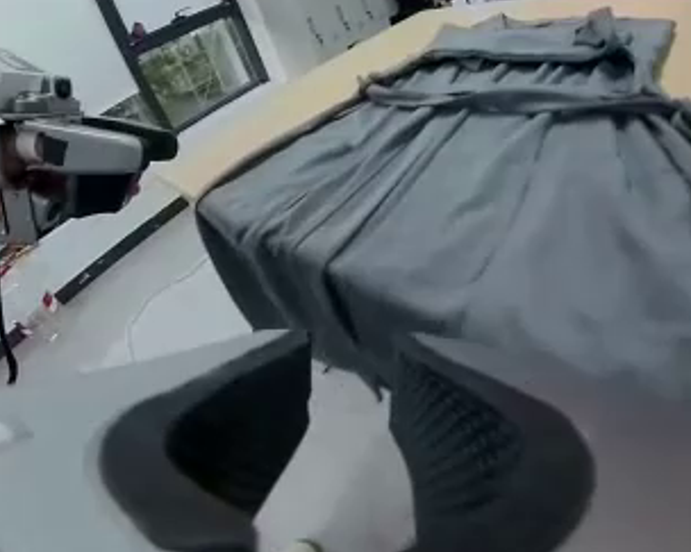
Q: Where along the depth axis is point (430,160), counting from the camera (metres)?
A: around 0.297 m
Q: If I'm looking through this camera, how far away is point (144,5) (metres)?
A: around 1.598 m
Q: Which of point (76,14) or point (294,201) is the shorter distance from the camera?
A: point (294,201)
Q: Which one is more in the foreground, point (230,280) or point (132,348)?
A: point (230,280)
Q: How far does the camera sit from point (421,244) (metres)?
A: around 0.237 m
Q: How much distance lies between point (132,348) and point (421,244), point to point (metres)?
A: around 1.570 m
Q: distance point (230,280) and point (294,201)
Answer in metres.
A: around 0.191 m
